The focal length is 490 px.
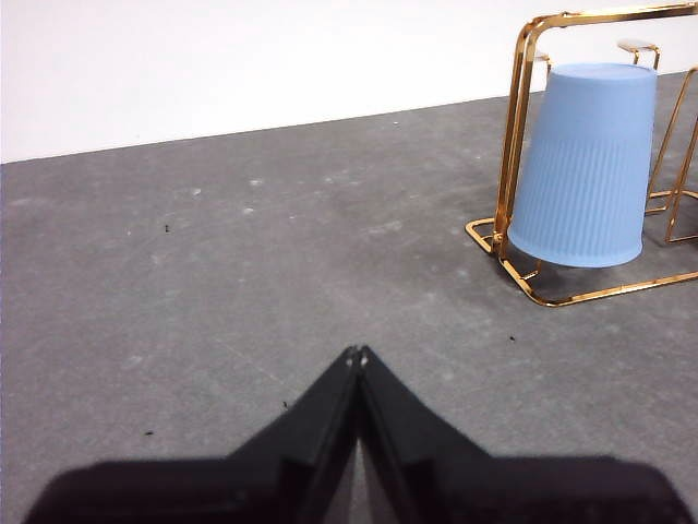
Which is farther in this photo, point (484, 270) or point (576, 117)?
point (484, 270)

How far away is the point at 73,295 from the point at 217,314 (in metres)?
0.117

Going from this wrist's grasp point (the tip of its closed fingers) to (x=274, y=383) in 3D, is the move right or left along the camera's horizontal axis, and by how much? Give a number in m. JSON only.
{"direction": "left", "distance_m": 0.047}

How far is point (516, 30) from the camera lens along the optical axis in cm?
73.9

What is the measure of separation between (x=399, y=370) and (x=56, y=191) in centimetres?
44.9

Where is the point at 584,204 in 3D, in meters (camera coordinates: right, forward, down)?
(0.130, 0.284, -0.033)

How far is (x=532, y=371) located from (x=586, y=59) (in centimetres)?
70.4

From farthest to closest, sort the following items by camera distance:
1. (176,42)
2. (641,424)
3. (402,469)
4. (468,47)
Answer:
1. (468,47)
2. (176,42)
3. (641,424)
4. (402,469)

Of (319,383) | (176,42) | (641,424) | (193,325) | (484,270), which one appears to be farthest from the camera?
(176,42)

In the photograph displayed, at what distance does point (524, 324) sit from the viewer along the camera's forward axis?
31.6 centimetres

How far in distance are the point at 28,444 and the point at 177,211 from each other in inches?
10.59

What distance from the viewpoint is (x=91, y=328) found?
332 mm

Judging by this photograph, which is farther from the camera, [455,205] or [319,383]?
[455,205]

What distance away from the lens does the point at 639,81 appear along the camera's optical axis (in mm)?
257

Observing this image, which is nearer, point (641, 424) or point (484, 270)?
point (641, 424)

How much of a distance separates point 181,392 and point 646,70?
0.311 m

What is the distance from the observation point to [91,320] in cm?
33.9

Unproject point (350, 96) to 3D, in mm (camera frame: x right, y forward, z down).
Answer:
(-9, 721, -241)

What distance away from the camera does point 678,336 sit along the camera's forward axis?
0.983 ft

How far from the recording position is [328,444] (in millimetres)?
84

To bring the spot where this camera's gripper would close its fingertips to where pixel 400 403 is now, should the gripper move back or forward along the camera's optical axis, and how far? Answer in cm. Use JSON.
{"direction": "back", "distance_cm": 3.6}

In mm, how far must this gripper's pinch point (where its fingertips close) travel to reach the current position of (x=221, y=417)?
160

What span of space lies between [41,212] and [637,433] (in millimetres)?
530

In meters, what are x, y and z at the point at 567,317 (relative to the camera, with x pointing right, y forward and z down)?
(0.136, 0.321, 0.035)

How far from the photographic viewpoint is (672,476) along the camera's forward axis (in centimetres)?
22.3

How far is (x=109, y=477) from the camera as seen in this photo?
0.055m

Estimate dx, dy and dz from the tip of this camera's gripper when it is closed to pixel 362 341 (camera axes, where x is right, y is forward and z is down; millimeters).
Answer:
(4, 178, 22)
